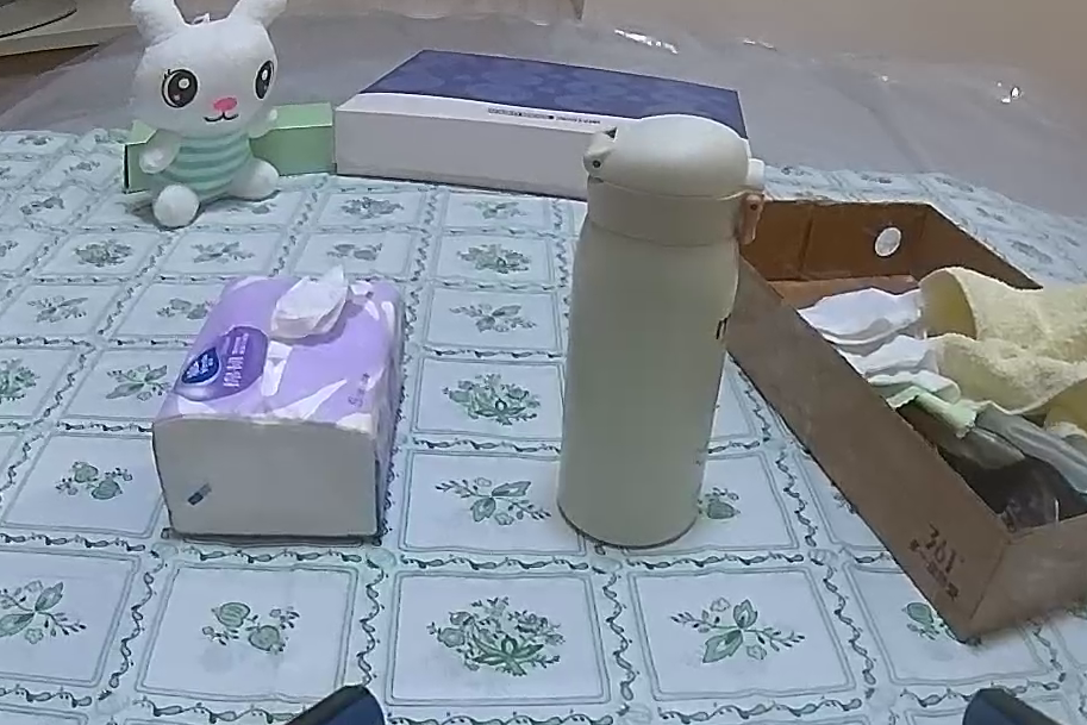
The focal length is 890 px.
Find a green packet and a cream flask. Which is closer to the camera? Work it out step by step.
Green packet: at (295, 137), depth ~ 65.4 cm
Cream flask: at (641, 333), depth ~ 33.6 cm
Comparison: 33.6 < 65.4
Closer to the camera: cream flask
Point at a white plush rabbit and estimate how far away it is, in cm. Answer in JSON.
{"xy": [205, 107], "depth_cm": 53.7}
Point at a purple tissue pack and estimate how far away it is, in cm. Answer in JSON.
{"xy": [282, 417], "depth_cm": 32.3}
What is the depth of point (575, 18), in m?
1.386
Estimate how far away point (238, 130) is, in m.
0.582
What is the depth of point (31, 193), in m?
0.585
